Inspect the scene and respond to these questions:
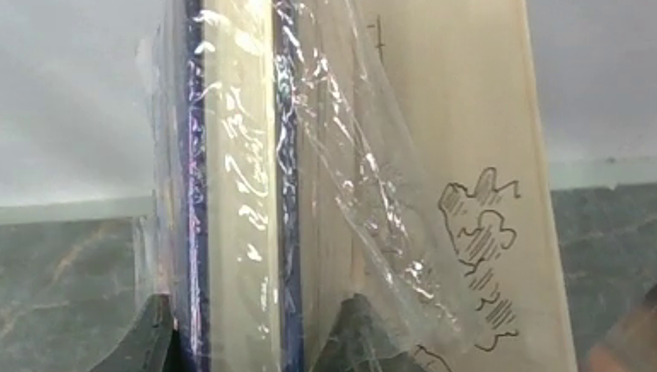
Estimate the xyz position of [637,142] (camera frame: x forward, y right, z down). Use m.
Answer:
(0.483, 0.194, -0.027)

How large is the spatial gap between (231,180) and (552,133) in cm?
41.4

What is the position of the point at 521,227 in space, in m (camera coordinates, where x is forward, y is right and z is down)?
(0.145, 0.037, 0.008)

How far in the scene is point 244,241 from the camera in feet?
0.363

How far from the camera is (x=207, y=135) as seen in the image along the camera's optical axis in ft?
0.374

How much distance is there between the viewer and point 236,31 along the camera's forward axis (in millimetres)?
118

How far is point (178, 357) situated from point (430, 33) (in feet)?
0.324

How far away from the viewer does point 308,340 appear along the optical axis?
112mm

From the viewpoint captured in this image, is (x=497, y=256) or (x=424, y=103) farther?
(x=424, y=103)

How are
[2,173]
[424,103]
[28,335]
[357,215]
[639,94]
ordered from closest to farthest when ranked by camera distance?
[357,215]
[424,103]
[639,94]
[28,335]
[2,173]

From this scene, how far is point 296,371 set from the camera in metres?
0.108

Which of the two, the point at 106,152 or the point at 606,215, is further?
the point at 106,152

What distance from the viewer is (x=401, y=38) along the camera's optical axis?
0.178 meters

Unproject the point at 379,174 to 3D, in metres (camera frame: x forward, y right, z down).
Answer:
(0.137, 0.009, -0.002)

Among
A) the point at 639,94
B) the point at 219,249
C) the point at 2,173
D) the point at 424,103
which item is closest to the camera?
the point at 219,249

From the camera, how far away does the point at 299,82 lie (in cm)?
11.9

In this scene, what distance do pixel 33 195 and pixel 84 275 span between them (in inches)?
5.43

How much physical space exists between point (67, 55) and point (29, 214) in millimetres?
242

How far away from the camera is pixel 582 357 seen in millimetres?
421

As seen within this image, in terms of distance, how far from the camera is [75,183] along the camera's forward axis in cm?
67.7

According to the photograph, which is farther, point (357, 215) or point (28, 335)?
point (28, 335)

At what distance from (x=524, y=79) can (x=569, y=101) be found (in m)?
0.337

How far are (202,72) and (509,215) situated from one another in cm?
6.8
